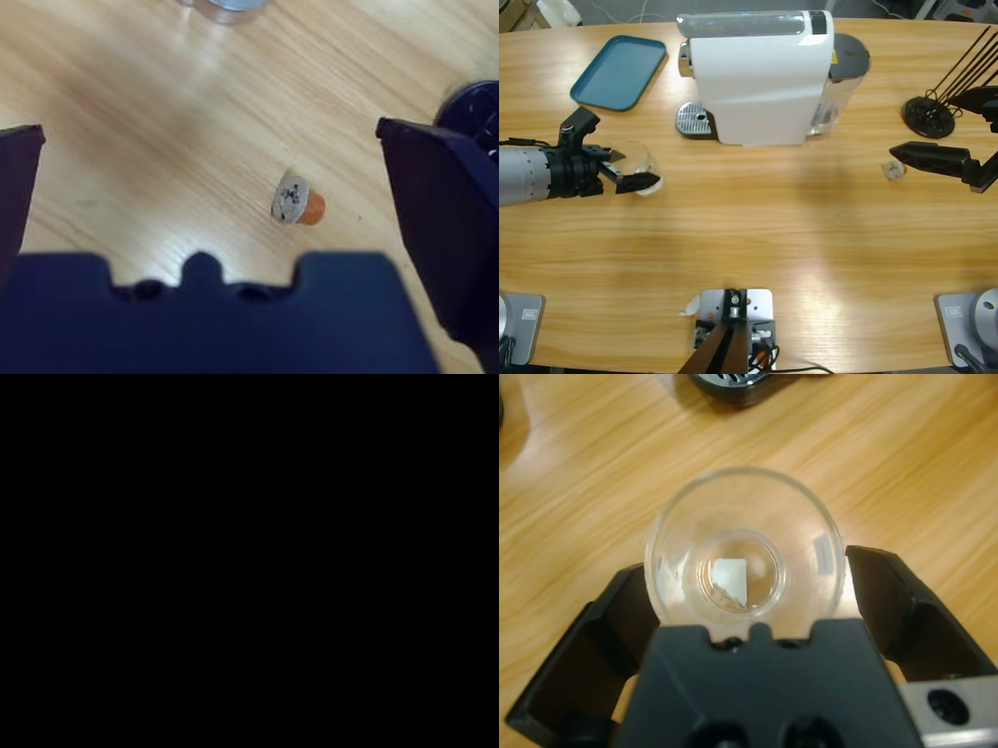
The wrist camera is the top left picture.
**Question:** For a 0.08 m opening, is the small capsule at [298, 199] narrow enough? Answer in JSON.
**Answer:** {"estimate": true}

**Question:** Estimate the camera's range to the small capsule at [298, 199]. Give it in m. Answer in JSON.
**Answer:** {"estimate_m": 0.322}

